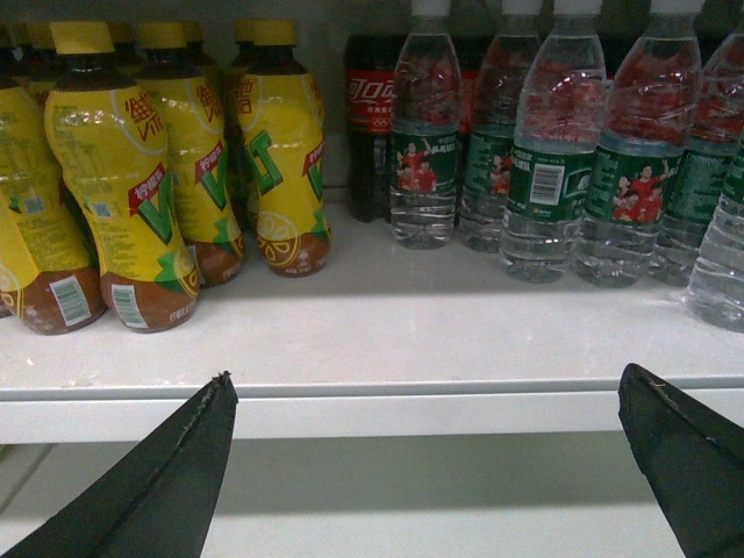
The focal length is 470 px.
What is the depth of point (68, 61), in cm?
26.8
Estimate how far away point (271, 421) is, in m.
0.304
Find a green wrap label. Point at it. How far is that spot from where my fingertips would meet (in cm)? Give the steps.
Where the fingertips would meet: pixel (423, 398), depth ≈ 10.0 cm
Green wrap label: pixel (549, 188), depth ≈ 37.0 cm
Forward = object depth - fingertip depth = 37.0 - 10.0 = 27.0 cm
Right of the fingertips ≈ 12.3 cm
Down from the fingertips ≈ -10.5 cm
Straight-line distance = √(forward² + right² + down²) = √(27.0² + 12.3² + (-10.5)²) = 31.5 cm
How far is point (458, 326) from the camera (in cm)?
36.4
